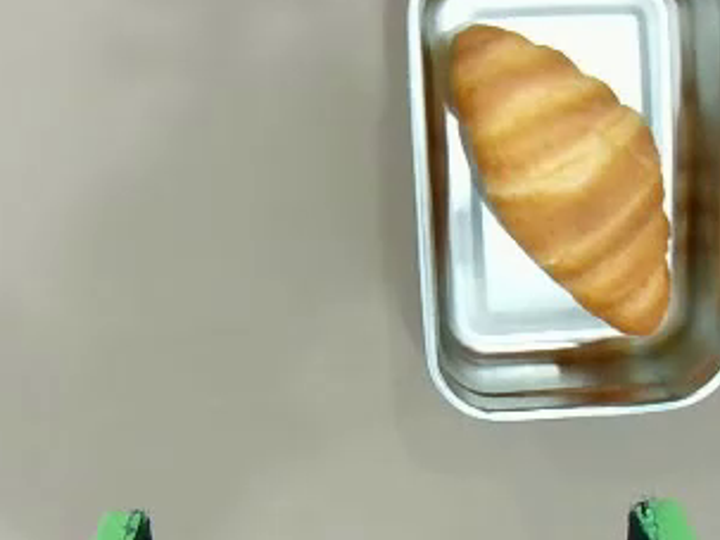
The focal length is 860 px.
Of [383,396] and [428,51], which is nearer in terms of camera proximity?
[428,51]

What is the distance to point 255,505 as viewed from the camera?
0.41 meters

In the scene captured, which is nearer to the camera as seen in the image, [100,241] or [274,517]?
[100,241]

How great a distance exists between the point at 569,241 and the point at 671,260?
69mm

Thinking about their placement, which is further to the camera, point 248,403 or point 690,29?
point 248,403

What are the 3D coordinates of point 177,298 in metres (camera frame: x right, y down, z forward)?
(-0.083, 0.013, 0.383)

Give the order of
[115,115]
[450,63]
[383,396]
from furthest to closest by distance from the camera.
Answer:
[383,396] → [115,115] → [450,63]

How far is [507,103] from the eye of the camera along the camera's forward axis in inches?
12.51

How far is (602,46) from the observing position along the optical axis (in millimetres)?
345

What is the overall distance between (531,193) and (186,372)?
178 millimetres

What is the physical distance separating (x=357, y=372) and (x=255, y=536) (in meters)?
0.10

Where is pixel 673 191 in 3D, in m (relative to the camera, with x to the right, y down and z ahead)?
(0.136, -0.035, 0.357)

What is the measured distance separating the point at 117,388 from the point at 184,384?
0.03 meters

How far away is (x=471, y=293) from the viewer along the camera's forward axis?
37.4 cm

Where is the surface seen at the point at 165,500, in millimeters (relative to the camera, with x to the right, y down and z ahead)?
(-97, 114, 410)

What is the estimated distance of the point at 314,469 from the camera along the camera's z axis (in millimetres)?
401

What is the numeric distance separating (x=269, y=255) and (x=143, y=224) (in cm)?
5.8

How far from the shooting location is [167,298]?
383 millimetres

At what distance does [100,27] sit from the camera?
35.4 cm

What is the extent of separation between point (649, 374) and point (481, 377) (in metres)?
0.08

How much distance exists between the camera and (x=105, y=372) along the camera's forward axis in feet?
1.29

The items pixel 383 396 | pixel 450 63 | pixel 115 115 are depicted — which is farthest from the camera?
pixel 383 396

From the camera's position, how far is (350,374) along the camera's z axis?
1.273ft
